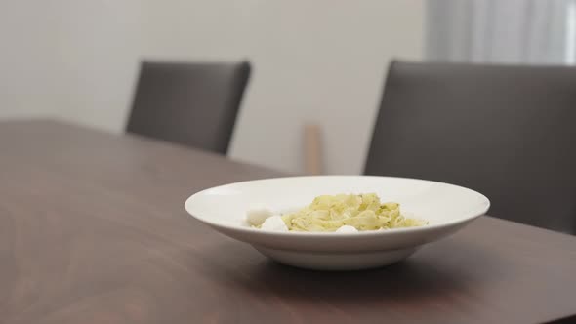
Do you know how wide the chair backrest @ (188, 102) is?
about 1.2 ft
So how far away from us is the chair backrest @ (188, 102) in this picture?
about 13.5 ft
